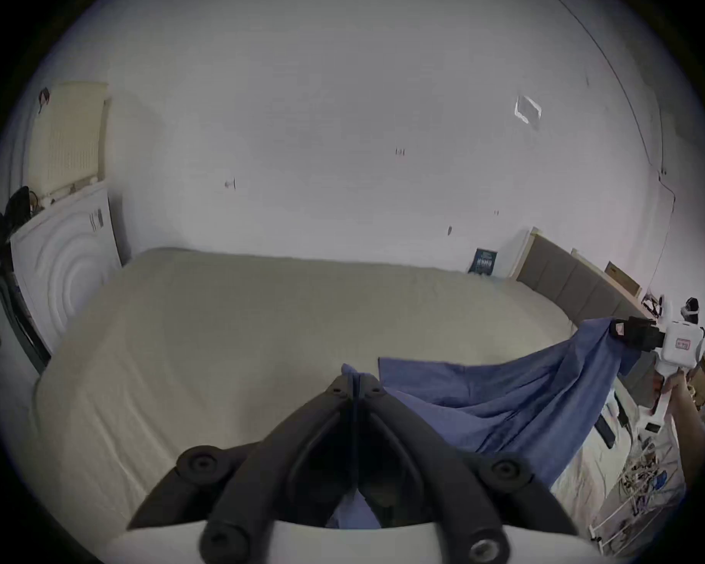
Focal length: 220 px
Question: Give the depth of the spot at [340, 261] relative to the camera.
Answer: 0.898 m

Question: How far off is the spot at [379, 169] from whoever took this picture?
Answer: 0.779 m

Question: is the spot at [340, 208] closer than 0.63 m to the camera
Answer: no

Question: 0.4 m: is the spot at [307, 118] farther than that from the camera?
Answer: yes

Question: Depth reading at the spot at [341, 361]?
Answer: 0.444 m

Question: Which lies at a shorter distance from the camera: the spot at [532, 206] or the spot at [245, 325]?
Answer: the spot at [245, 325]

